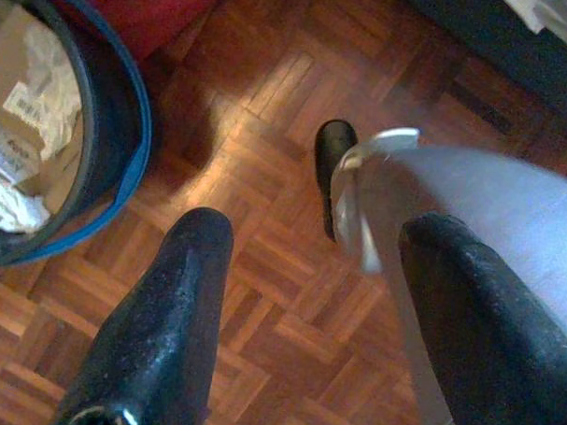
Q1. camera to the spot at x=40, y=375 distance pls
1. 0.480 m
2. 0.711 m
A1. 2

Q2. The round bin @ x=128, y=125 and the spot at x=515, y=119: distance?
1. 1.234 m
2. 0.575 m
A2. 2

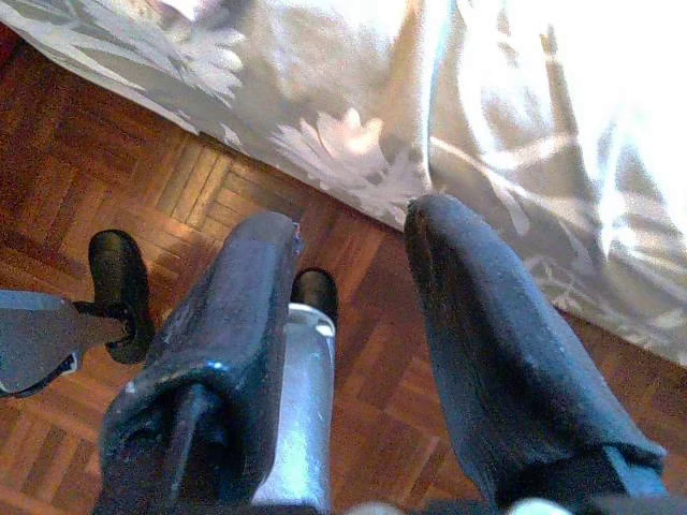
Q3. camera to the grey floral sheet @ x=354, y=119 distance pls
1. 0.567 m
2. 0.054 m
3. 0.119 m
4. 0.260 m
A3. 4

Q4. The grey floral sheet @ x=354, y=119 and the spot at x=204, y=142: distance?
1. 0.098 m
2. 0.452 m
3. 0.971 m
4. 0.210 m
A4. 2

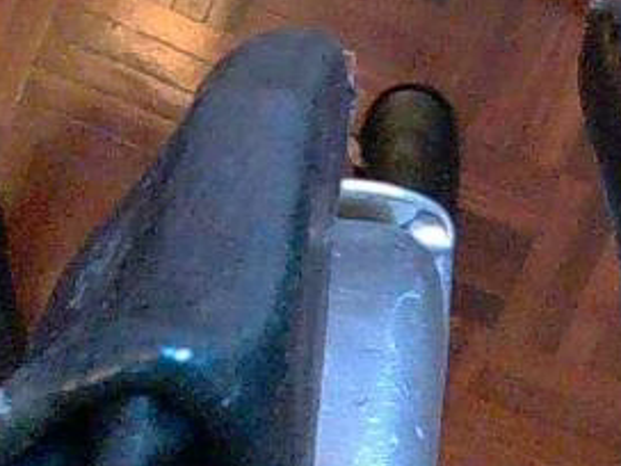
Q5. camera to the spot at x=247, y=172 distance pls
1. 0.068 m
2. 0.144 m
3. 0.032 m
A5. 1

Q6. The spot at x=195, y=183 and the spot at x=478, y=227: distance?
1. 0.623 m
2. 0.142 m
3. 0.233 m
4. 0.381 m
A6. 1

